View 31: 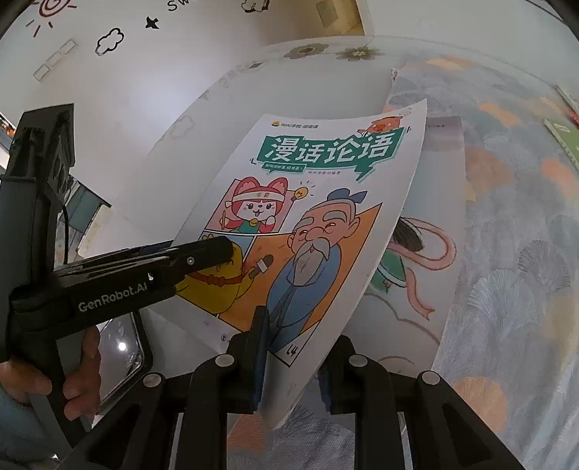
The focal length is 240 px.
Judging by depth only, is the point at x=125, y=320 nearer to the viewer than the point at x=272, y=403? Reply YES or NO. NO
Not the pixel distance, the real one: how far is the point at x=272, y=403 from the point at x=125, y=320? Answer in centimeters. Approximately 18.4 cm
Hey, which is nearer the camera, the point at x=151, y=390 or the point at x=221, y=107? The point at x=151, y=390
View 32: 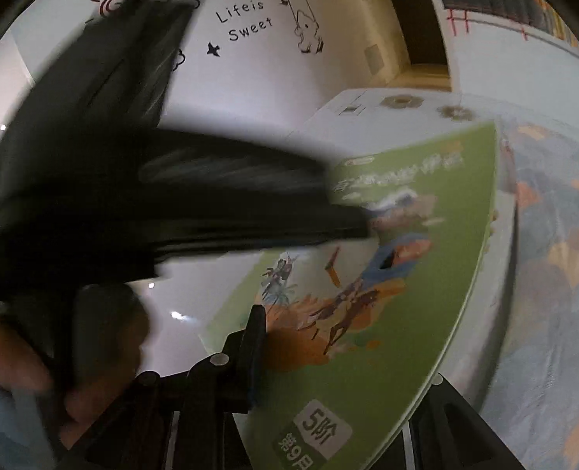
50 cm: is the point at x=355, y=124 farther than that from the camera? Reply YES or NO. NO
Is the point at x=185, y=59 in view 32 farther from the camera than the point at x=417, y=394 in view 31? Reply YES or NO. YES
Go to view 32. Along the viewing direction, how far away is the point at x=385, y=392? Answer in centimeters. Approximately 6.0 cm
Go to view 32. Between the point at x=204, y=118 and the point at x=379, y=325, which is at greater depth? The point at x=204, y=118
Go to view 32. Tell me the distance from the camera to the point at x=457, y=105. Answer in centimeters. Approximately 28.3 cm
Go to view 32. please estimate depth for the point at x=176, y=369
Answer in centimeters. Approximately 17.2 cm
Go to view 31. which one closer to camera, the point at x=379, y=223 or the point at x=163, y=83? The point at x=379, y=223
